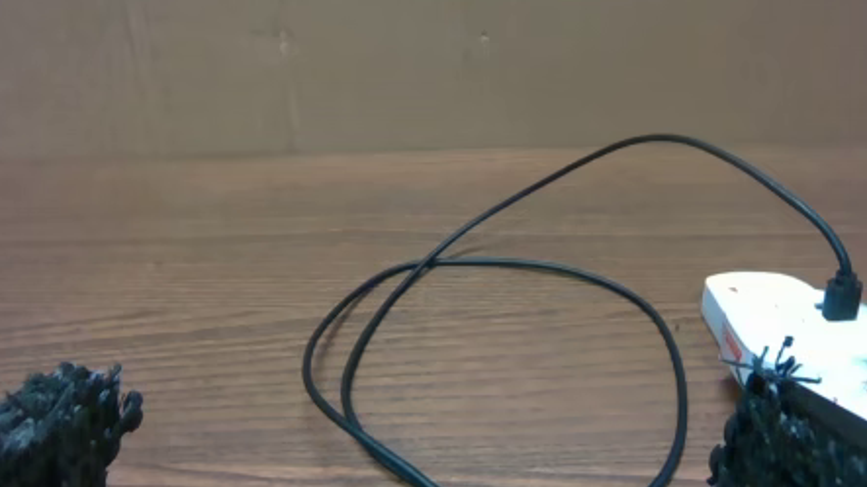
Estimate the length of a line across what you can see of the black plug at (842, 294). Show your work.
Actual size ≈ 2.3 cm
Opposite edges: (842, 270), (842, 319)
Apparent size = 319 − 270 = 49 px
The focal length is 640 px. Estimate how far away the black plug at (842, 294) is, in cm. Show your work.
Distance from the camera = focal length × actual size ÷ apparent size = 640 × 2.3 ÷ 49 = 30.0 cm
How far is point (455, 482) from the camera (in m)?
0.29
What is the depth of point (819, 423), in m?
0.08
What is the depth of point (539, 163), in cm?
59.8
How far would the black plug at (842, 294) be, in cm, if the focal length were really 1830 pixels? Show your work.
Distance from the camera = focal length × actual size ÷ apparent size = 1830 × 2.3 ÷ 49 = 85.9 cm
